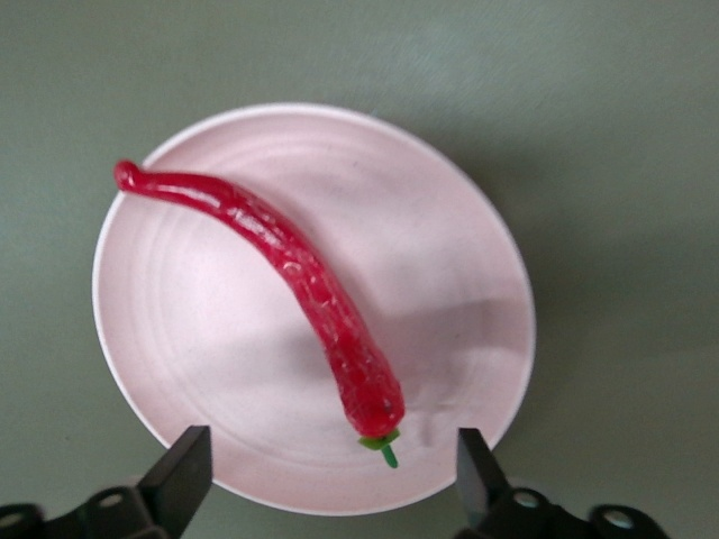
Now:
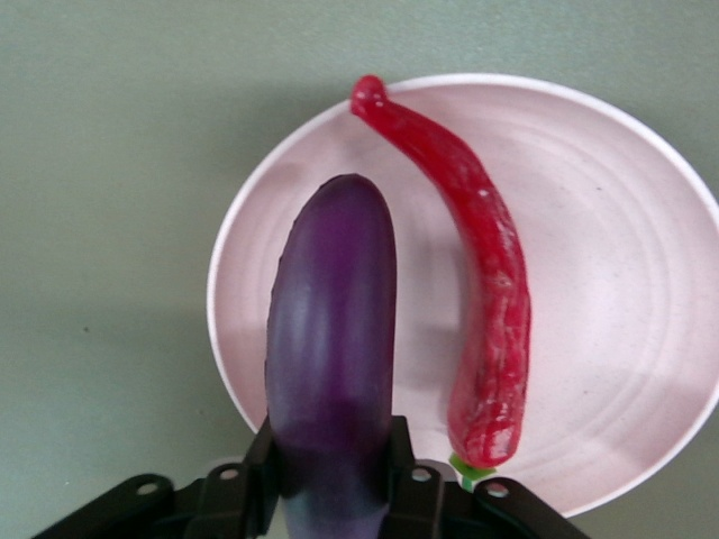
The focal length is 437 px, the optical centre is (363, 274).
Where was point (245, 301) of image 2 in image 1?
[149, 364]
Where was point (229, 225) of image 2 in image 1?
[100, 307]
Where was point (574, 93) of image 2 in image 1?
[265, 107]
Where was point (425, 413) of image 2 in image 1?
[341, 409]
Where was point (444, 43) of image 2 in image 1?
[198, 111]
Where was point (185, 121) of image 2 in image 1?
[63, 245]
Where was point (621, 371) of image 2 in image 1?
[471, 305]
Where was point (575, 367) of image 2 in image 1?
[436, 318]
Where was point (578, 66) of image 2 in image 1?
[296, 83]
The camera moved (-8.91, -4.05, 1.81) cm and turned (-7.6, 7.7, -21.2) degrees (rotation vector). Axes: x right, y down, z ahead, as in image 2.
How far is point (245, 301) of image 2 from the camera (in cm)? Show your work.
Same point in image 1: (149, 364)
Lens distortion: small
Corrected for the turn = (149, 364) rotated by (7.6, -7.7, 21.2) degrees = (64, 211)
Parallax in x = 64 - 245 = -181 px
Pixels from centre = 64 - 363 = -299 px
Depth = (focal length * move right - pixels from centre * move ahead) / parallax = (437 * (-8.91) - (-299) * 1.81) / (-181) = (-3893.67 - (-541.19)) / (-181) = -3352.48 / (-181) = 18.5 cm
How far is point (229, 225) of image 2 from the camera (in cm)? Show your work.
Same point in image 1: (100, 307)
Lens distortion: small
Corrected for the turn = (100, 307) rotated by (7.6, -7.7, 21.2) degrees = (27, 130)
Parallax in x = 27 - 229 = -202 px
Pixels from centre = 27 - 363 = -336 px
Depth = (focal length * move right - pixels from centre * move ahead) / parallax = (437 * (-8.91) - (-336) * 1.81) / (-202) = (-3893.67 - (-608.16)) / (-202) = -3285.51 / (-202) = 16.3 cm
